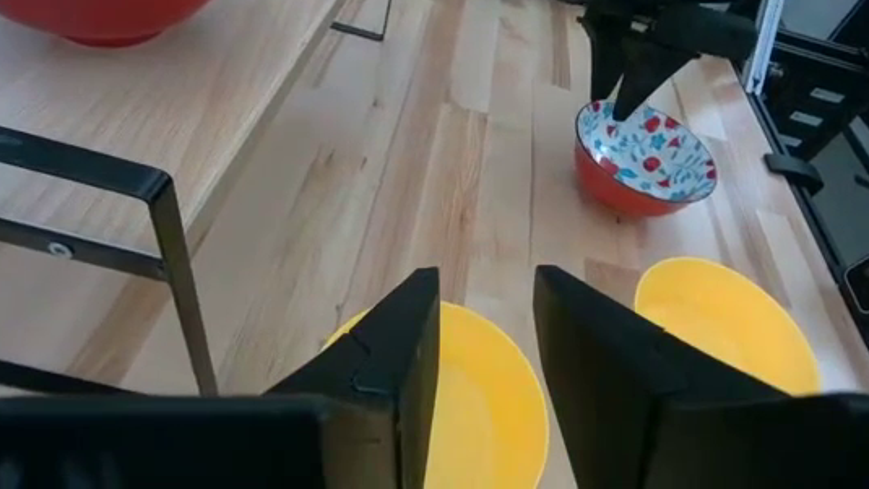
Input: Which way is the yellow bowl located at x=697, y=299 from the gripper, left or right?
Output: right
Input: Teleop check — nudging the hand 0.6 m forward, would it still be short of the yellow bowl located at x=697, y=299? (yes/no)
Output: no
